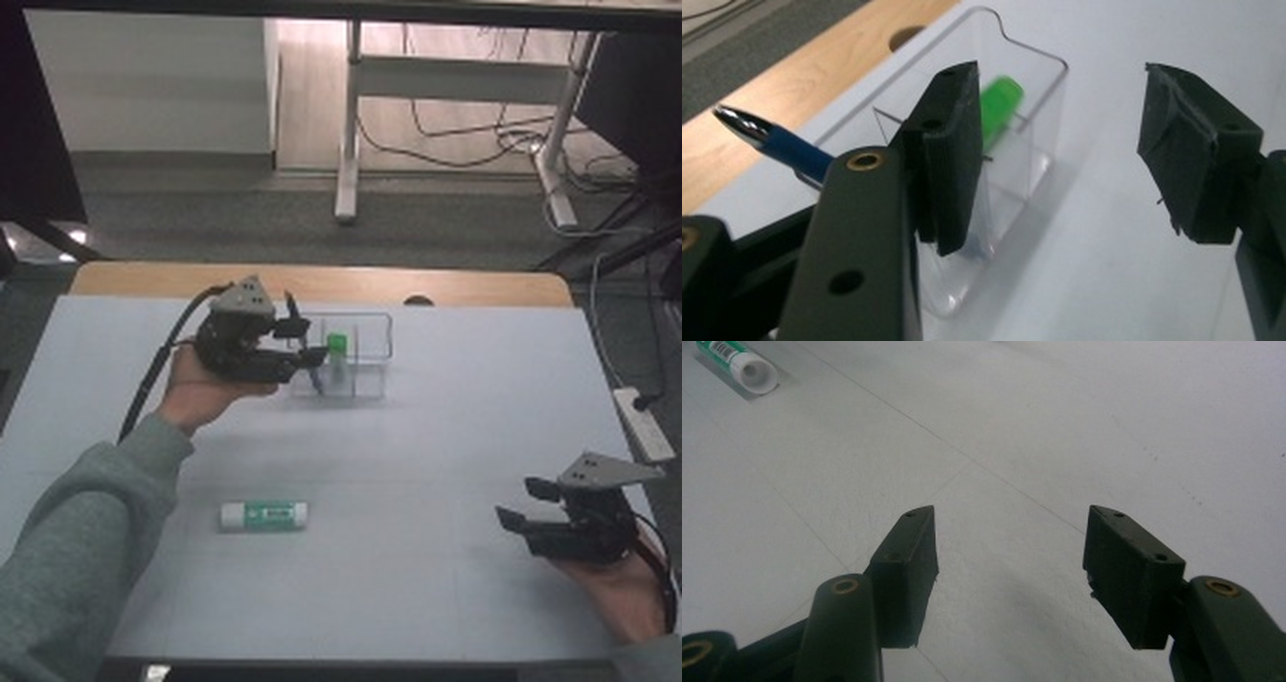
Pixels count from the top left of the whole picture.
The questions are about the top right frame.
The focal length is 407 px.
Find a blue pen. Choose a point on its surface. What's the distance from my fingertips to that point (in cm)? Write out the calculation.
Where the fingertips would meet: at (1053, 117), depth ≈ 10.8 cm
Blue pen: at (772, 141), depth ≈ 13.7 cm
Forward = object depth - fingertip depth = 13.7 - 10.8 = 2.9 cm
Right of the fingertips ≈ -9.4 cm
Down from the fingertips ≈ 0.7 cm
Distance = √(forward² + right² + down²) = √(2.9² + (-9.4)² + 0.7²) = 9.9 cm
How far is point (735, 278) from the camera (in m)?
0.065
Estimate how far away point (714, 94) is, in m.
1.177
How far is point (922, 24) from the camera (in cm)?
41.0
